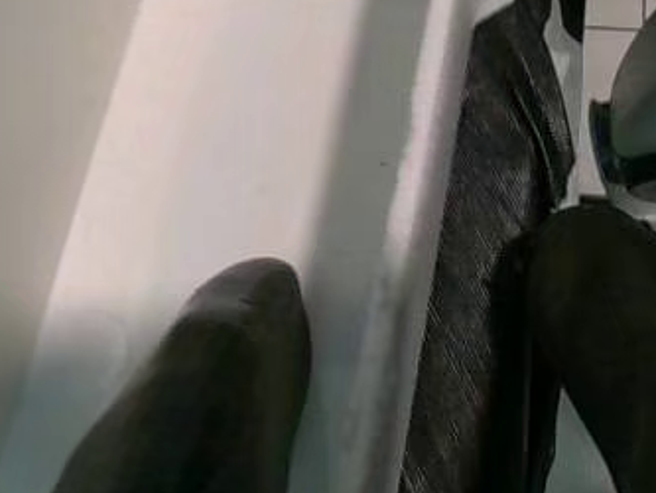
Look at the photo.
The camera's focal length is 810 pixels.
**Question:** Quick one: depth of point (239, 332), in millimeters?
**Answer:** Its depth is about 77 millimeters.

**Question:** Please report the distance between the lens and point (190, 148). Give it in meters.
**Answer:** 0.145 meters, roughly.

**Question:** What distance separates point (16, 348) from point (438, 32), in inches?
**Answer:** I'd say 3.5 inches.

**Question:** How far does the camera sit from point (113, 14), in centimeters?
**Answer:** Point (113, 14) sits about 15.7 centimeters away.

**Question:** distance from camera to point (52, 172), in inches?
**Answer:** About 5.6 inches from the camera.

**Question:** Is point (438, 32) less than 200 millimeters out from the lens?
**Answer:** yep

